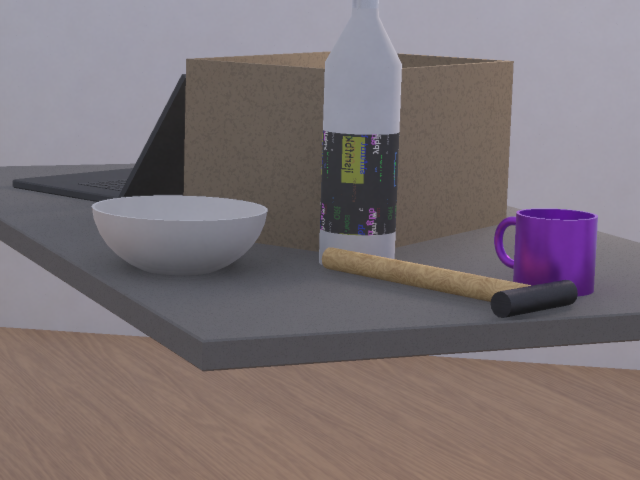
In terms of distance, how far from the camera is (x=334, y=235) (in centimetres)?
204.1

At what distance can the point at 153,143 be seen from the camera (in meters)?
2.431

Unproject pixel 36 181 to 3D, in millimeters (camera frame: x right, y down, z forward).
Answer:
(-416, -86, 2620)

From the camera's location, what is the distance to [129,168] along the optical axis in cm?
280.7

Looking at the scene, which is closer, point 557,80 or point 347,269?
point 347,269

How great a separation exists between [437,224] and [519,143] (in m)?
2.855

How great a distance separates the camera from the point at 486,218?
94.05 inches

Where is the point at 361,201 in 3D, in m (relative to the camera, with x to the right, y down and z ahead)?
(0.047, -0.044, 2.025)

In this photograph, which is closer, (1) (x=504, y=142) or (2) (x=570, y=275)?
(2) (x=570, y=275)

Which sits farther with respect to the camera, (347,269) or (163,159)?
(163,159)

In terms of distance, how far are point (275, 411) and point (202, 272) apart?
260.4cm

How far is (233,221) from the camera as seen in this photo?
6.328 feet

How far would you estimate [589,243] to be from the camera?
191.8cm

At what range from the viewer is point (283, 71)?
7.061ft

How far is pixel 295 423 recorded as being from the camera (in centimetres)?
443.4

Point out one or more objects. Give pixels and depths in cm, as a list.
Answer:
- hammer [456, 282]: 188.7 cm
- bowl [179, 237]: 191.2 cm

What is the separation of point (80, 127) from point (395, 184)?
3362mm

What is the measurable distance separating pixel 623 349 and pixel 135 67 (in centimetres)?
163.9
